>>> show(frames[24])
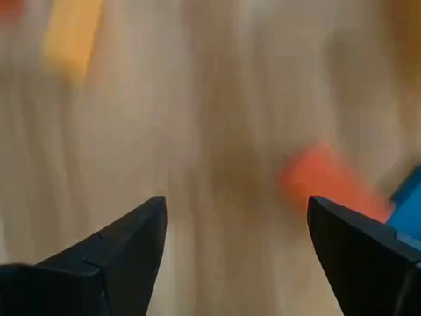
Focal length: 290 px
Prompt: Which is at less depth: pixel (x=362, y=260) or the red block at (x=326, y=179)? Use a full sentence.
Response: Weighing pixel (x=362, y=260) against the red block at (x=326, y=179) for camera distance, the nearer is pixel (x=362, y=260).

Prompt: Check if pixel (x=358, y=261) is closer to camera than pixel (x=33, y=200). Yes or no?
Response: yes

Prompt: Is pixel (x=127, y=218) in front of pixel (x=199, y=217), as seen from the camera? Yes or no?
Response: yes

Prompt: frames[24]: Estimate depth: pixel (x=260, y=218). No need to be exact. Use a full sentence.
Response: Measured from the camera, pixel (x=260, y=218) is 19 centimetres away.

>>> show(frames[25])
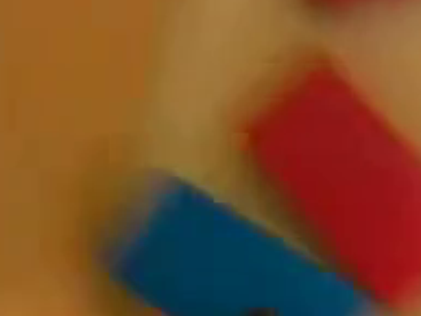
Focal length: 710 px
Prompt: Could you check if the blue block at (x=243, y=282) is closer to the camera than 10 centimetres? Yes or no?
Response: no

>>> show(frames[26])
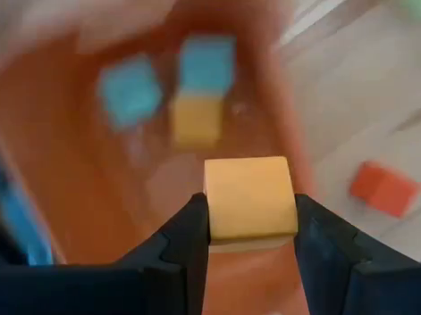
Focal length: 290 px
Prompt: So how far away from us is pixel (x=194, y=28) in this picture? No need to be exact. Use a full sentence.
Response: Pixel (x=194, y=28) lies at roughly 20 centimetres from the camera.

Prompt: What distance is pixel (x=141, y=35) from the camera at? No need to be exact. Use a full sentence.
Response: The depth at pixel (x=141, y=35) is 20 centimetres.

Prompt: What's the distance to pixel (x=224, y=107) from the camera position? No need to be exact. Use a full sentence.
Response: The depth of pixel (x=224, y=107) is 22 centimetres.

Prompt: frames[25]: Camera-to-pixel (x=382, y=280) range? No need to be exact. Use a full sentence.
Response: From the look of it, pixel (x=382, y=280) is 15 centimetres from the camera.

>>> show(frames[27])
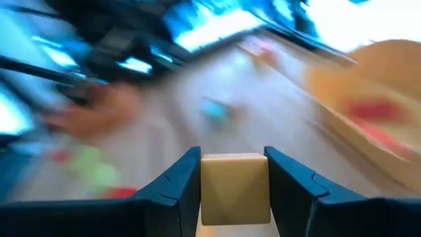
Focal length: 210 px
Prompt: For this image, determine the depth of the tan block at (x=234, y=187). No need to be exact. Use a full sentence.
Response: Measured from the camera, the tan block at (x=234, y=187) is 9 centimetres away.

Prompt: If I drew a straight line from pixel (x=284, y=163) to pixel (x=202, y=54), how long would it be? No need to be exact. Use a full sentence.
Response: The vector from pixel (x=284, y=163) to pixel (x=202, y=54) has a length of 62 centimetres.

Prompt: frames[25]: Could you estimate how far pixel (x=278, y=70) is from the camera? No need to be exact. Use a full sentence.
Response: Pixel (x=278, y=70) lies at roughly 18 centimetres from the camera.

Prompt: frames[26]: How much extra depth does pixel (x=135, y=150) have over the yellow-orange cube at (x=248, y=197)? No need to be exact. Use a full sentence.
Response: Pixel (x=135, y=150) is farther from the camera than the yellow-orange cube at (x=248, y=197) by 12 centimetres.

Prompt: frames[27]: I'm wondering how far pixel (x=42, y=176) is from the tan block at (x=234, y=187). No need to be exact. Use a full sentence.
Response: The actual distance between the tan block at (x=234, y=187) and pixel (x=42, y=176) is close to 56 centimetres.

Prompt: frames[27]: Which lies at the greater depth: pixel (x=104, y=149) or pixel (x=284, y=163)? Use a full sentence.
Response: When pixel (x=104, y=149) and pixel (x=284, y=163) are compared by camera distance, the farther is pixel (x=104, y=149).

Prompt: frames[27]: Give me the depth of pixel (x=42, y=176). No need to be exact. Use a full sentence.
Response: From where the picture was taken, pixel (x=42, y=176) is about 47 centimetres away.

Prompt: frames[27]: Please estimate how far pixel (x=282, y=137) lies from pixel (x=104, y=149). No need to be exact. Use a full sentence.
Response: The distance of pixel (x=282, y=137) from pixel (x=104, y=149) is about 38 centimetres.

